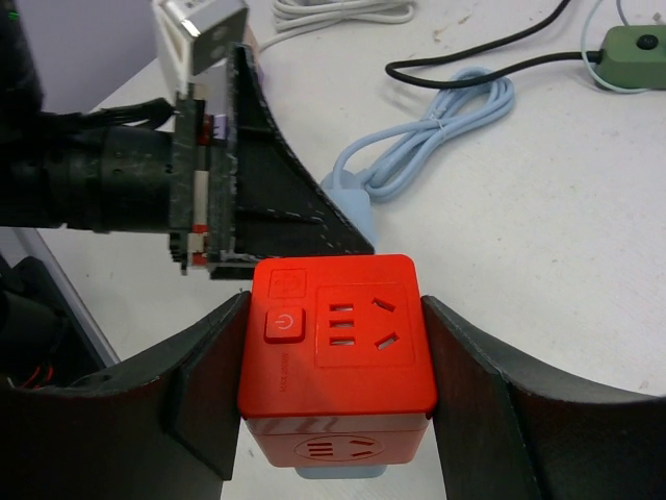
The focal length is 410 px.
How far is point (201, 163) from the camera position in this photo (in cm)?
19.4

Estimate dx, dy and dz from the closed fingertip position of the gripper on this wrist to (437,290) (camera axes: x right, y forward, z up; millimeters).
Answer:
(78, 178, -9)

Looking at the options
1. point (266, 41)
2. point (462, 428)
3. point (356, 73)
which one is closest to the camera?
point (462, 428)

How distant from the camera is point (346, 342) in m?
0.123

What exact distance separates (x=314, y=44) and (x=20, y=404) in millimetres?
518

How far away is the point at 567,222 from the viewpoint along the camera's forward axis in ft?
1.076

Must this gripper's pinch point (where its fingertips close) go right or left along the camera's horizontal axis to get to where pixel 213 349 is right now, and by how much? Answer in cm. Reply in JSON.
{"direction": "left", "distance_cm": 3.1}

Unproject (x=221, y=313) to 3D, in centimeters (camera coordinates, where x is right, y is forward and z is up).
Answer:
(-3.6, 12.4, -1.7)

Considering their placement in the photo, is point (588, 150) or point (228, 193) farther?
point (588, 150)

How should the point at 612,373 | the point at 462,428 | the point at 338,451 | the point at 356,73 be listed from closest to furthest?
the point at 462,428
the point at 338,451
the point at 612,373
the point at 356,73

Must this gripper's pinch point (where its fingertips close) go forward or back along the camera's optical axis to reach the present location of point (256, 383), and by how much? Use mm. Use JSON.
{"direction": "back", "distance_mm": 35}

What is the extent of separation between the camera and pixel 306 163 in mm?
411

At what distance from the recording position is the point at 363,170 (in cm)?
37.8

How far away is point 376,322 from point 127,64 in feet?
1.986

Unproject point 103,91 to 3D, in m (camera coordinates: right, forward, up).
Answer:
(-0.328, 0.558, 0.228)

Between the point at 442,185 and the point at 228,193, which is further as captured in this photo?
the point at 442,185

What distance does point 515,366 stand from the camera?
0.083m

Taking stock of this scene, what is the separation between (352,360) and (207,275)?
0.955 ft

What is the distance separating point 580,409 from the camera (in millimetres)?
50

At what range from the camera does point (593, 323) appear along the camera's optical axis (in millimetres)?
292

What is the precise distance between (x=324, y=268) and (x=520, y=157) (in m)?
0.294

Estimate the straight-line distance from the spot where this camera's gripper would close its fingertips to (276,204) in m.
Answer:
0.068

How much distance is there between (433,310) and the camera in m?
0.127

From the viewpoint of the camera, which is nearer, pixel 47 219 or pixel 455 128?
pixel 47 219

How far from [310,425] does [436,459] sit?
20.0cm

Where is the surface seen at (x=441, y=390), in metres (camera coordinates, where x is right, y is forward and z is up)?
(0.029, 0.119, -0.039)

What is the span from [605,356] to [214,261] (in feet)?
0.883
